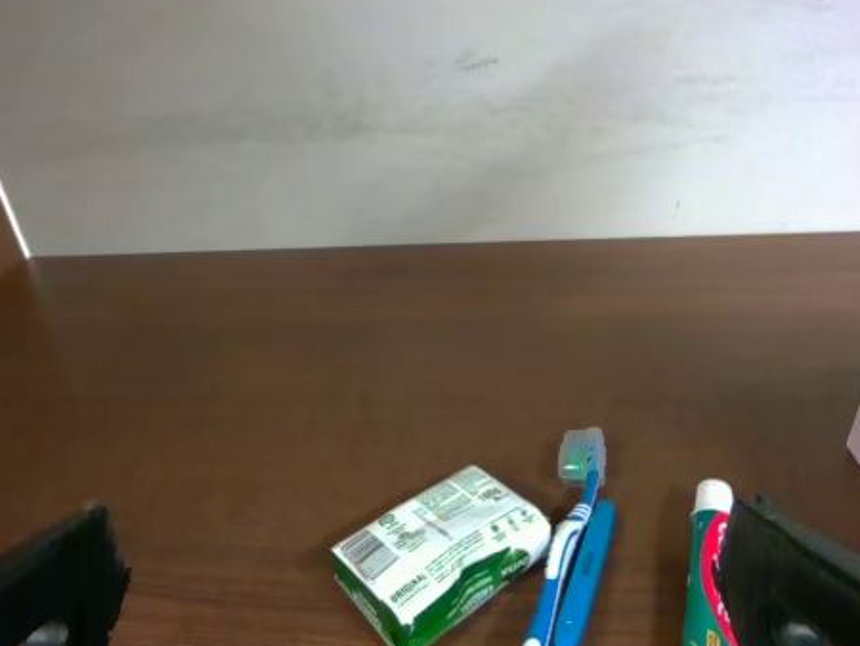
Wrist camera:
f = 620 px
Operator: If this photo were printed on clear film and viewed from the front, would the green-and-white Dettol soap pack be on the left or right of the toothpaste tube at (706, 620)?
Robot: left
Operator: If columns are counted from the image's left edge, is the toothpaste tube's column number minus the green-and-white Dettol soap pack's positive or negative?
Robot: positive
